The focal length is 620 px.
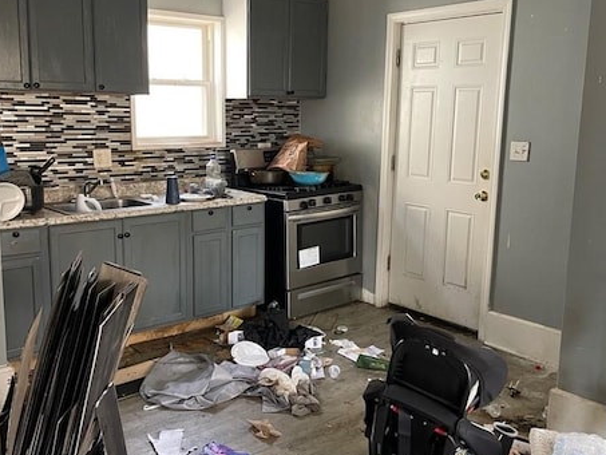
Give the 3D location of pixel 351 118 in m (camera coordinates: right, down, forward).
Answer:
(0.37, -0.84, 4.76)

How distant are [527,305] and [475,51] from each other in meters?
1.62

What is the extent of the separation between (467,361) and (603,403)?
32.2 inches

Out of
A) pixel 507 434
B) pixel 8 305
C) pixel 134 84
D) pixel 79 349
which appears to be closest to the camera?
pixel 79 349

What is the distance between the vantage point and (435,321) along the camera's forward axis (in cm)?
444

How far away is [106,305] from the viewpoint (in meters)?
2.17

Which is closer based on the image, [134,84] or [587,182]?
[587,182]

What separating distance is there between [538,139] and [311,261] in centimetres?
170

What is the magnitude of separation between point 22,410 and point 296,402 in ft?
4.54

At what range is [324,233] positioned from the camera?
14.7 ft

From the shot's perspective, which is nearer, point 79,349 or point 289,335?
point 79,349

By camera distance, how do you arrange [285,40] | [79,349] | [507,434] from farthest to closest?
1. [285,40]
2. [507,434]
3. [79,349]

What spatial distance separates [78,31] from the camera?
3.53 metres

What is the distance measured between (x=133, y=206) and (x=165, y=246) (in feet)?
1.18

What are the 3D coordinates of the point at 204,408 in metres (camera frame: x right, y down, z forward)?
(-0.50, 0.91, 3.12)

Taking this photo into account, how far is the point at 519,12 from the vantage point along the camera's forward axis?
3663 millimetres

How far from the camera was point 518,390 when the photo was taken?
3417 mm

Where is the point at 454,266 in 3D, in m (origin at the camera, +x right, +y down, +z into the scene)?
(1.03, 0.27, 4.26)

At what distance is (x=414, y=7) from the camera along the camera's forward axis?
4.22 meters

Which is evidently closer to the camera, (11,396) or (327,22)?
(11,396)

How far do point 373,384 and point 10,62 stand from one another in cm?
258

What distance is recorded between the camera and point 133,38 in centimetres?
377

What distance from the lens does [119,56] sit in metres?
3.73
